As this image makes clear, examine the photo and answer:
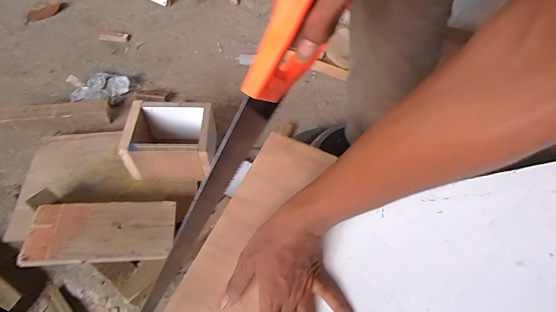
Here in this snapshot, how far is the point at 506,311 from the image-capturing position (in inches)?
10.06

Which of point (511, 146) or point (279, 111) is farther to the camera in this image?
point (279, 111)

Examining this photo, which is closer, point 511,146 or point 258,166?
point 511,146

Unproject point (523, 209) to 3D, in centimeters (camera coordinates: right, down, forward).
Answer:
(21.9, 4.7, 28.8)

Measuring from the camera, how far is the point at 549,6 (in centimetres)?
15.0

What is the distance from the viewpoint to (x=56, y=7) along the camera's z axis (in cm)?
106.1

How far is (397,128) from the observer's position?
225mm

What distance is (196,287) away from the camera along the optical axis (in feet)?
1.263

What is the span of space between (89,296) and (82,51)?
2.304 ft

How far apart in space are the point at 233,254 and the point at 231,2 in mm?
1030

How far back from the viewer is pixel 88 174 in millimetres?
673

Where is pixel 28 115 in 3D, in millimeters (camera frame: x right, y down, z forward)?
(-565, -93, 731)

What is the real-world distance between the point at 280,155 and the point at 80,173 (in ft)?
1.549

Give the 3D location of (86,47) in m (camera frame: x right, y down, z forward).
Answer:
(-0.561, -0.319, 0.947)

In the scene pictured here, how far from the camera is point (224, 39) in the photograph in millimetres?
1038

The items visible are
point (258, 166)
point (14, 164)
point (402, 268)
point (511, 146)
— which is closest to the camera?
point (511, 146)

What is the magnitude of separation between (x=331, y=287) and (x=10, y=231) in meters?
0.600

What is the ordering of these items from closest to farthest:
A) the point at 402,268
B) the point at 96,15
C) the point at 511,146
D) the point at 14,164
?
the point at 511,146 → the point at 402,268 → the point at 14,164 → the point at 96,15

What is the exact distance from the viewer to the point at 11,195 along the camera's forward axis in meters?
0.663

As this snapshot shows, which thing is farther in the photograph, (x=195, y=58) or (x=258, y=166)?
(x=195, y=58)

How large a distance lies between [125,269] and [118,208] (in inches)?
4.30

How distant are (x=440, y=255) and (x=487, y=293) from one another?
0.159 feet

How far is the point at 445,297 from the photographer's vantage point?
0.288 meters
